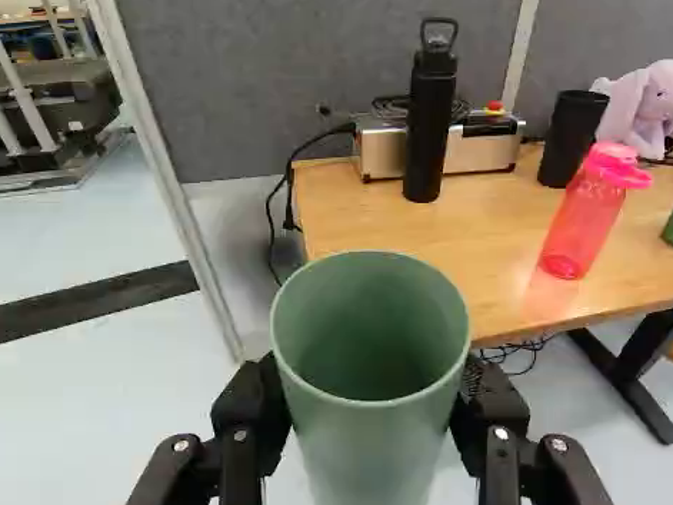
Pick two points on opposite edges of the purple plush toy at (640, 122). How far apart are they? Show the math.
True size ≈ 18.7 cm
Opposite edges: (640, 69), (640, 158)
Apparent size = 158 - 69 = 89 px
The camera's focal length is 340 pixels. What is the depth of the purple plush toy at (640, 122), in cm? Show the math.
Distance = focal length · true size / apparent size = 340 · 18.7 / 89 = 71.4 cm
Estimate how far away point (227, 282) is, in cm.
102.1
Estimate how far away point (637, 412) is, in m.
1.057
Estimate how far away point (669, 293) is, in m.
0.459
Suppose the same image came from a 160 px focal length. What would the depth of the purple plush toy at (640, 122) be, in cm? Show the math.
Distance = focal length · true size / apparent size = 160 · 18.7 / 89 = 33.6 cm
